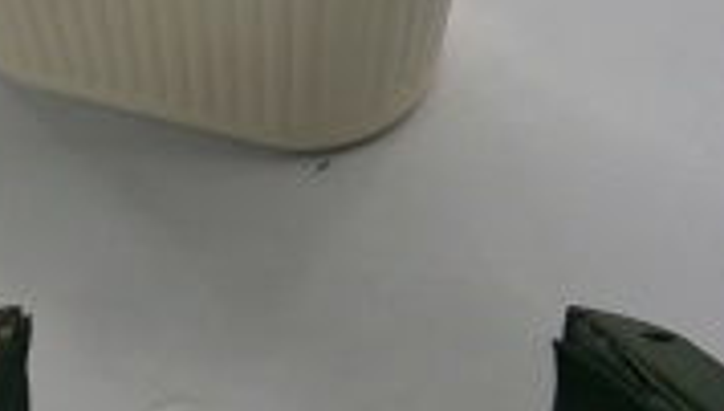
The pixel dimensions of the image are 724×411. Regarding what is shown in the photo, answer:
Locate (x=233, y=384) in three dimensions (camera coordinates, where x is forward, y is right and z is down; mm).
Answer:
(143, -21, 29)

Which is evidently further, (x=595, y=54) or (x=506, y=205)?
(x=595, y=54)

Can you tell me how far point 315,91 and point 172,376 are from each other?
0.182ft

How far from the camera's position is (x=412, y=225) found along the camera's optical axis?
0.164 meters

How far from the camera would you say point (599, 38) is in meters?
0.194

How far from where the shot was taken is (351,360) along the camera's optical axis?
5.79 inches

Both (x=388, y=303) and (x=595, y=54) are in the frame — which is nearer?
(x=388, y=303)

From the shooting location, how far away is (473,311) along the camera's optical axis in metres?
0.154

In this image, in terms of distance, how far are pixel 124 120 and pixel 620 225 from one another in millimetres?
95

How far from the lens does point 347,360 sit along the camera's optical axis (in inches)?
5.78

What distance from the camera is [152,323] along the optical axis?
0.486 ft

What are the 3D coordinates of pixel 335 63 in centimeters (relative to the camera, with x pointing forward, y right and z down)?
(15.5, -0.5, -2.4)

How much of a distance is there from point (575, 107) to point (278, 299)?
0.071 metres

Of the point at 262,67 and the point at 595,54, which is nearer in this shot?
the point at 262,67

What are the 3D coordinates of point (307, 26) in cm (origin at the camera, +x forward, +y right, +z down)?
(14.7, -0.9, -2.8)

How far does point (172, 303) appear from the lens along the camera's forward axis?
15.1cm

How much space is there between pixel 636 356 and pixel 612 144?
0.094 meters

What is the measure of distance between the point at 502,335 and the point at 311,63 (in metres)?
0.056

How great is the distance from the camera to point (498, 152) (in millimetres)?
175

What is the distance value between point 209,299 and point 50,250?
3.1cm

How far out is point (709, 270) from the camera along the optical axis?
0.162 metres
